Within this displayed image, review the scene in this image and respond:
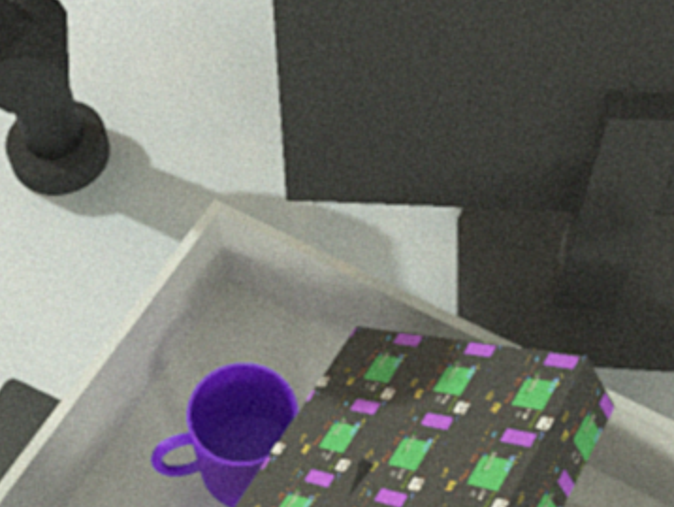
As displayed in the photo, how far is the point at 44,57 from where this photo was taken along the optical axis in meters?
1.00

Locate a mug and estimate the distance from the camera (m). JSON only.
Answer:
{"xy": [232, 428], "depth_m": 1.010}

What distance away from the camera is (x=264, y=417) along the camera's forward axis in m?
1.01

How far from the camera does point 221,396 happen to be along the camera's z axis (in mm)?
968

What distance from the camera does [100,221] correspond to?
1137 millimetres

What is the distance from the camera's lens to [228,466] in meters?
0.89

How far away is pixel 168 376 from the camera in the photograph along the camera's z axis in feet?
3.42

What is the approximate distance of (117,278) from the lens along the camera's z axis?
110.2 centimetres

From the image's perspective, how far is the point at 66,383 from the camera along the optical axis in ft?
3.42
